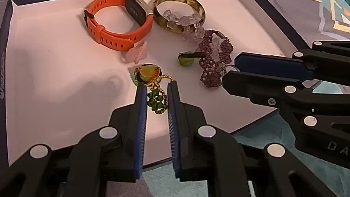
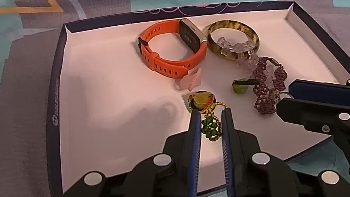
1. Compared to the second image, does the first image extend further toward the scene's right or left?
Right.
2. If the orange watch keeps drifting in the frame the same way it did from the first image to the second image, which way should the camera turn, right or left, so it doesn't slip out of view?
Right.
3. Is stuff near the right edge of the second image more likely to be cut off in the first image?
No.
